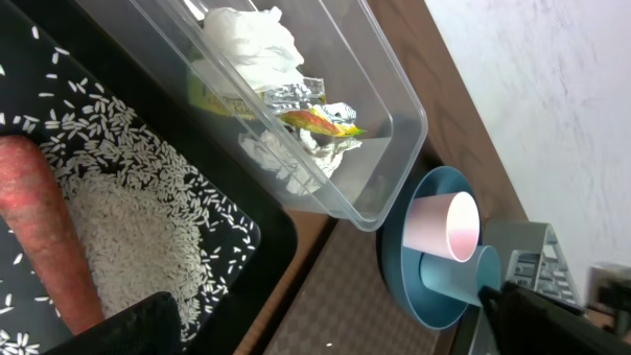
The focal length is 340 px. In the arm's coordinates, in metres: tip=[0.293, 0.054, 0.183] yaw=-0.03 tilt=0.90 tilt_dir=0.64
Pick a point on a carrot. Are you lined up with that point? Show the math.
Carrot: at (33, 209)
Spot straight below the gripper: (138, 245)
Gap right in the picture ≈ -0.056 m
Gap up in the picture ≈ 0.025 m
Picture right, in the arm's axes = (cos(yaw), sin(yaw)) = (cos(-0.03), sin(-0.03)) = (1.000, -0.030)
Picture up, in the arm's axes = (-sin(yaw), cos(yaw)) = (0.030, 1.000)
Move = gap right · picture right + gap up · picture up = -0.056 · (1.000, -0.030) + 0.025 · (0.030, 1.000) = (-0.055, 0.027) m
New position = tip + move = (0.293, 0.054) + (-0.055, 0.027) = (0.238, 0.081) m
Distance to move = √((-0.055)² + 0.027²) = 0.061 m
Lined up (within 0.02 m)? 0.061 ≥ 0.02, so no
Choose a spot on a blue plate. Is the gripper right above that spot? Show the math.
Blue plate: at (437, 309)
Spot straight below the gripper: (138, 245)
Gap right in the picture ≈ 0.345 m
Gap up in the picture ≈ -0.106 m
Picture right, in the arm's axes = (cos(yaw), sin(yaw)) = (cos(-0.03), sin(-0.03)) = (1.000, -0.030)
Picture up, in the arm's axes = (-sin(yaw), cos(yaw)) = (0.030, 1.000)
Move = gap right · picture right + gap up · picture up = 0.345 · (1.000, -0.030) + (-0.106) · (0.030, 1.000) = (0.342, -0.116) m
New position = tip + move = (0.293, 0.054) + (0.342, -0.116) = (0.635, -0.062) m
Distance to move = √(0.342² + (-0.116)²) = 0.361 m
Lined up (within 0.02 m)? 0.361 ≥ 0.02, so no
